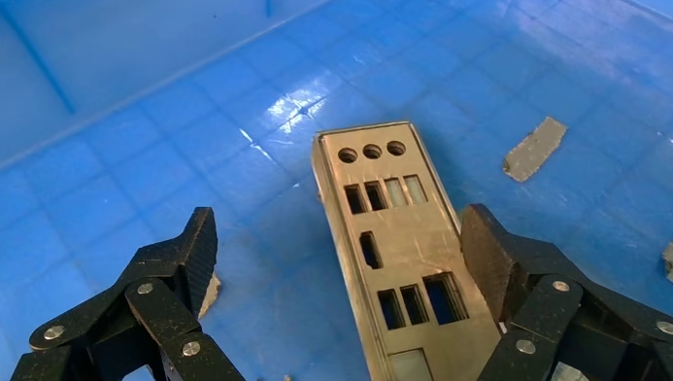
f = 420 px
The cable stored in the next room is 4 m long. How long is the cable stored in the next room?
4 m

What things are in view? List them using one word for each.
Gripper, panel, scraps, bin

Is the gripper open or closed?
It is open.

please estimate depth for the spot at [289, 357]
6.2 inches

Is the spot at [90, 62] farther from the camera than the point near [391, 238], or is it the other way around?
The spot at [90, 62]

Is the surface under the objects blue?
Yes, the surface is blue.

